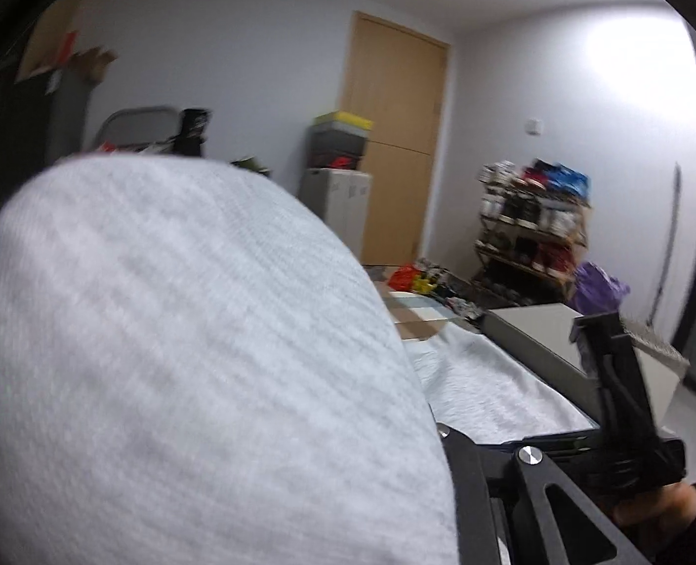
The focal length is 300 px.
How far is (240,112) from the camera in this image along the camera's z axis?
172.6 centimetres

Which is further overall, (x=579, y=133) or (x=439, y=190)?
(x=439, y=190)

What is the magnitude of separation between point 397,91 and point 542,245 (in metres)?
1.646

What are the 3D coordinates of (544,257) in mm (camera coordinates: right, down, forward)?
(1004, -144, 1327)

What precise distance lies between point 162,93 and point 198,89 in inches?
10.02

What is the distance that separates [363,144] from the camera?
1.801m

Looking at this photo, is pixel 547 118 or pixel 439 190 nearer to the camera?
pixel 547 118

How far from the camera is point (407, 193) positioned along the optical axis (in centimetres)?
242.2

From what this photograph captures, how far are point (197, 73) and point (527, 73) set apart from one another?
2.248 meters

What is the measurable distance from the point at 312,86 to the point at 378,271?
152.7 centimetres

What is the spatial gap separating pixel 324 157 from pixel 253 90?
2.398 feet

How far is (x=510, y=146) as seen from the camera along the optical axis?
1.755 metres

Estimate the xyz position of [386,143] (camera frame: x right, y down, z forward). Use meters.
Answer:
(0.294, -1.097, 2.208)

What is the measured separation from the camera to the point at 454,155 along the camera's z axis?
2.282 m

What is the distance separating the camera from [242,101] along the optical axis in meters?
1.699

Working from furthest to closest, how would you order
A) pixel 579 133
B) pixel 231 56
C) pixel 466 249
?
pixel 466 249 > pixel 231 56 > pixel 579 133

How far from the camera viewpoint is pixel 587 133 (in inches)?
46.57

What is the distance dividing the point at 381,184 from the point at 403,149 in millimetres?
361

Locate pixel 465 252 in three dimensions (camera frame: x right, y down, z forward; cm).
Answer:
(90.4, -23.7, 222.9)

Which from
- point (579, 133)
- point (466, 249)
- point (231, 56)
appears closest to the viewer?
point (579, 133)

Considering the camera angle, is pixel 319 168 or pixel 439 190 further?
pixel 439 190

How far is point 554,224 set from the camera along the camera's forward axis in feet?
4.037

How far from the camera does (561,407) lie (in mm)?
311
